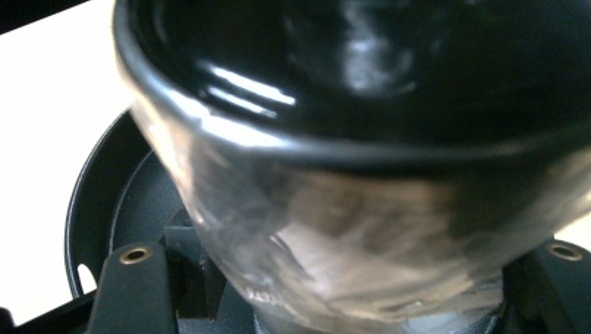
point (9, 175) observed depth	22.8 cm.
point (106, 110) depth (from camera)	27.2 cm.
point (68, 153) depth (from camera)	24.1 cm.
point (563, 248) distance from lens	6.3 cm.
point (81, 205) camera depth	18.5 cm.
